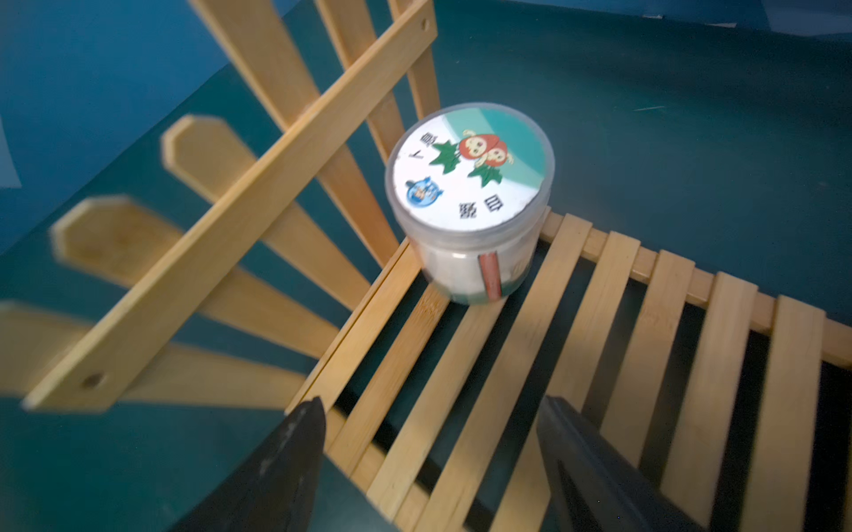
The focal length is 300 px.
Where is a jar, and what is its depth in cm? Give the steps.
Position in the image: (468, 174)
Edges: (385, 185), (544, 216)
Apparent size = sqrt((544 - 385)**2 + (216 - 185)**2) = 162 px
Actual size ~ 7.7 cm
Depth = focal length * actual size / apparent size = 300 * 7.7 / 162 = 14.3 cm
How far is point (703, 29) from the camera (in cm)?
30.8
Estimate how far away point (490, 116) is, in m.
0.155
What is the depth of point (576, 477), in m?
0.079
